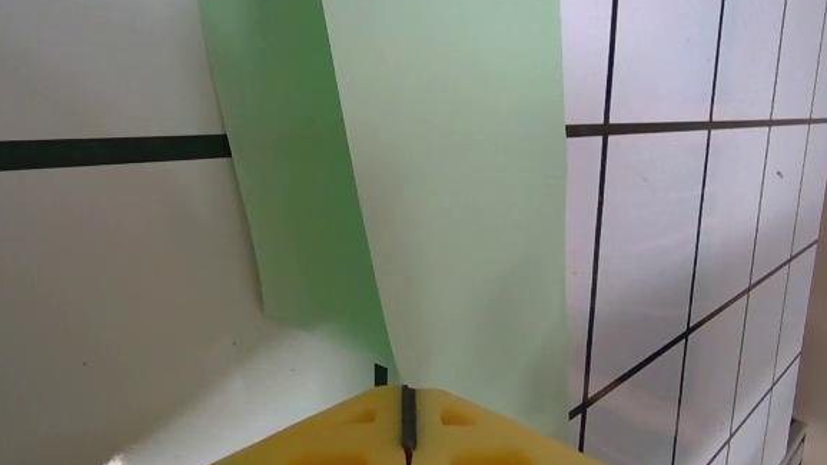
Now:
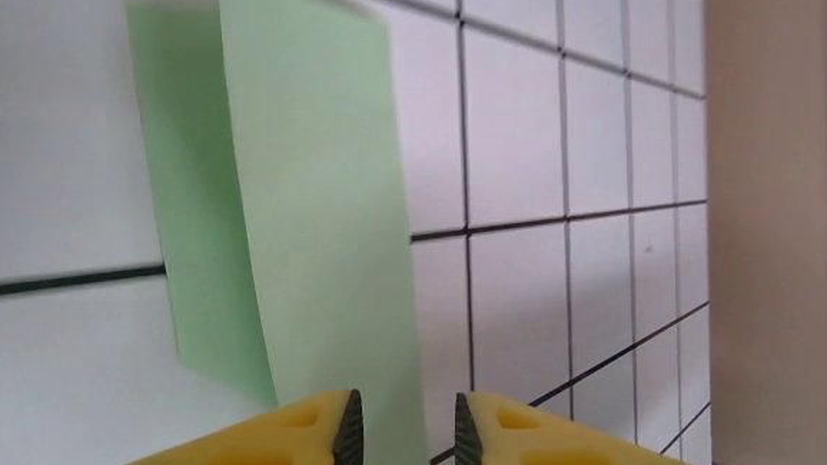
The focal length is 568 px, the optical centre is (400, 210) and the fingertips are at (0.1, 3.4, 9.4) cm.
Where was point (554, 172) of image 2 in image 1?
[707, 61]
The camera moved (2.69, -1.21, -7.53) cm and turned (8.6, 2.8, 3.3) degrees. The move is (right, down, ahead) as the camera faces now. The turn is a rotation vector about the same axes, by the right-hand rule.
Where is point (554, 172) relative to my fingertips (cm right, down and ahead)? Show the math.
Match in image 1: (707, 61)
Lens distortion: small
Without the rotation = (707, 61) rotated by (-8.6, -2.8, -3.3) degrees = (658, 136)
Disparity in x = 658 - 554 = 104 px
Pixels from centre = 658 - 400 = 258 px
Depth = (focal length * move right - pixels from centre * move ahead) / disparity = (568 * 2.69 - 258 * (-7.53)) / 104 = (1527.92 - (-1942.74)) / 104 = 3470.66 / 104 = 33.4 cm
Right of the camera = (x - centre x) * depth / focal length = (554 - 400) * 33.4 / 568 = 9.1 cm
Down from the camera = (y - centre y) * depth / focal length = (172 - 210) * 33.4 / 568 = -2.2 cm
From the fingertips = (right, down, depth) - fingertips = (9.1, -2.2, 33.4) - (0.1, 3.4, 9.4) = (9.0, -5.6, 24.0) cm
Would closing now pinch that exact spot? no
